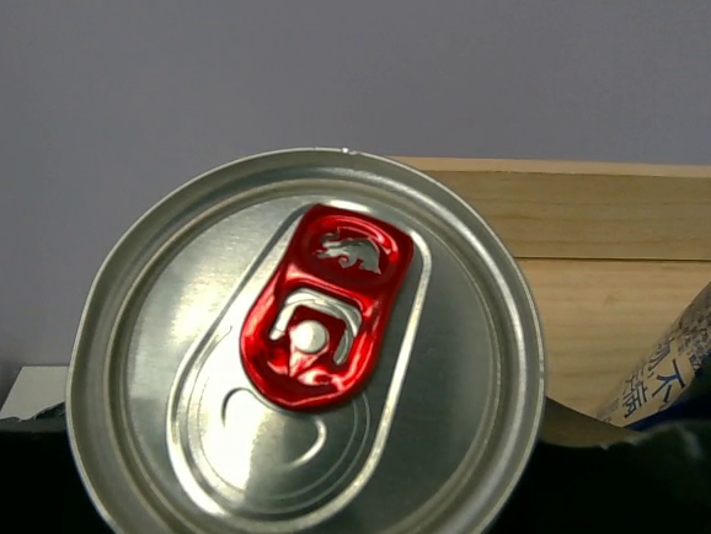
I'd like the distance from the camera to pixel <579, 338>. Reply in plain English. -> It's roughly 23.1 centimetres from the lens.
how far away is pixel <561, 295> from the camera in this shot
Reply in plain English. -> Pixel <561, 295> sits about 24.9 centimetres away.
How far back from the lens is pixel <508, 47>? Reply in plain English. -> 39.4 centimetres.
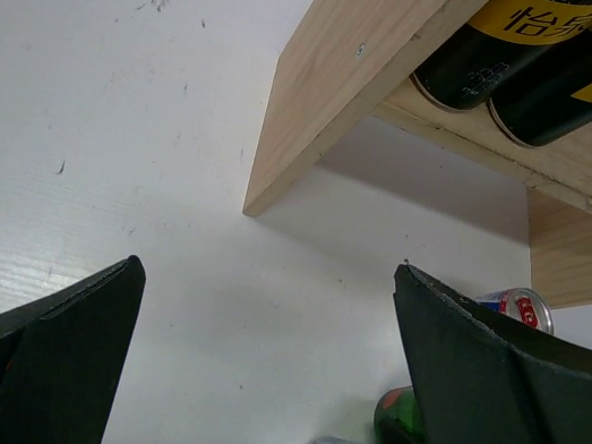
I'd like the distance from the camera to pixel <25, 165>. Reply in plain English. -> It's roughly 35.9 centimetres from the lens.
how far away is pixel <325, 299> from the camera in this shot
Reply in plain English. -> Pixel <325, 299> sits about 43.7 centimetres away.
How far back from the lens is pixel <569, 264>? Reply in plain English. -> 52.4 centimetres.
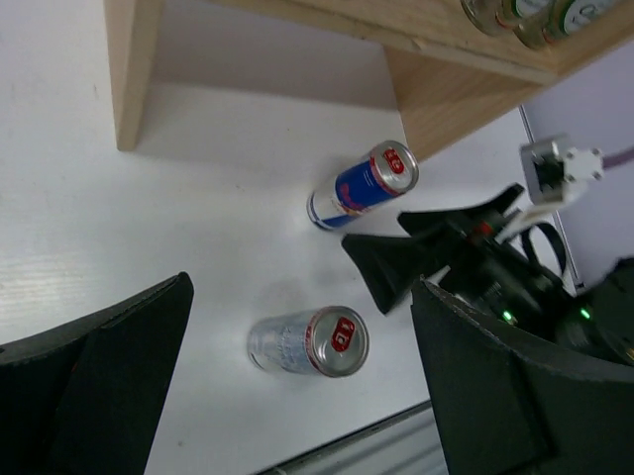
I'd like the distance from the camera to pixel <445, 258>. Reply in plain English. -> It's roughly 27.6 centimetres from the lens.
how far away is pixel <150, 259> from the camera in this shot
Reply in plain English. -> Pixel <150, 259> sits about 35.8 centimetres away.
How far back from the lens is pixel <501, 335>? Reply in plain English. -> 8.9 centimetres.
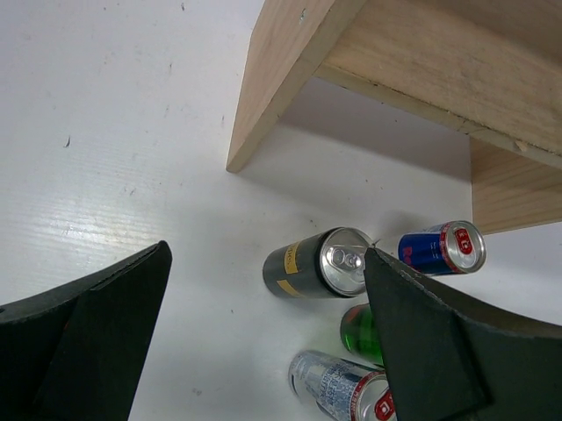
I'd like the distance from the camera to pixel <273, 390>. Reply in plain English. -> It's roughly 36.4 centimetres from the lens.
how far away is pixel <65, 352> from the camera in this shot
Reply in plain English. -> Pixel <65, 352> sits about 7.8 centimetres away.
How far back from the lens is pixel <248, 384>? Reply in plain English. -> 35.7 centimetres.
